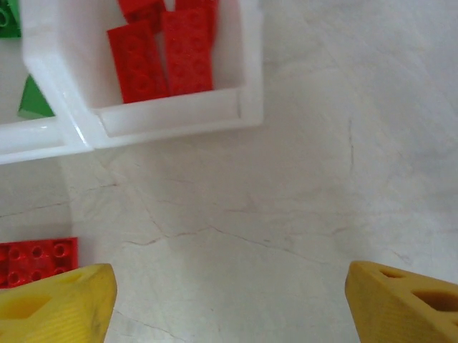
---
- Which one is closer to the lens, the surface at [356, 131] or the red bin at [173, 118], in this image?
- The red bin at [173, 118].
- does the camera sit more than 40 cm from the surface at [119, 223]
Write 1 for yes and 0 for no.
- 0
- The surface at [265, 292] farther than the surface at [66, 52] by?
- 4.5 cm.
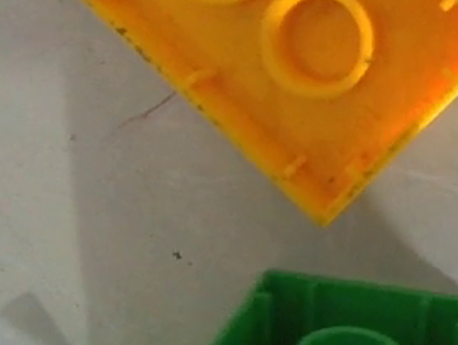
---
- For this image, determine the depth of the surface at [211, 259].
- 10.2 cm.
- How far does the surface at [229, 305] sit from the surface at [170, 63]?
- 4.0 cm.
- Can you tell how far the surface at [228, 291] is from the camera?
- 10.2 cm.
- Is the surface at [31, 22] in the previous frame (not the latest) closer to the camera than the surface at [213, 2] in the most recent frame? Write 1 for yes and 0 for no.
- 0
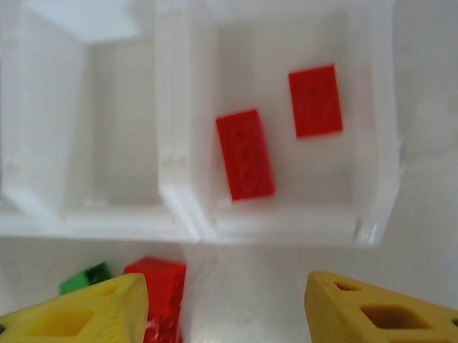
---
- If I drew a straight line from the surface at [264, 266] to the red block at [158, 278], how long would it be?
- 8.2 cm.
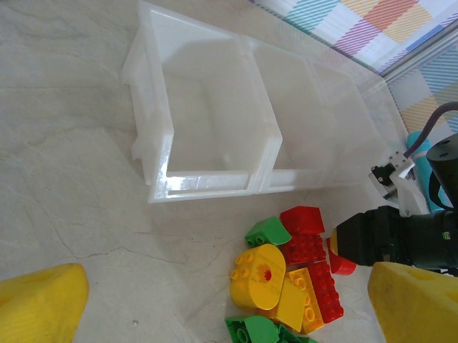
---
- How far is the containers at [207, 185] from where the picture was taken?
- 26.5 cm.
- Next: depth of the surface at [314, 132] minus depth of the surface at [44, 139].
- 13.6 cm.
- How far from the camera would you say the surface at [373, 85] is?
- 74.7 cm.
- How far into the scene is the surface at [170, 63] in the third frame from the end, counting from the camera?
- 8.2 cm.
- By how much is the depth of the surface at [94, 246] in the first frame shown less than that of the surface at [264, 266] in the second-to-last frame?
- 4.0 cm.
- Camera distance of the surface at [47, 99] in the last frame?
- 25.3 cm.
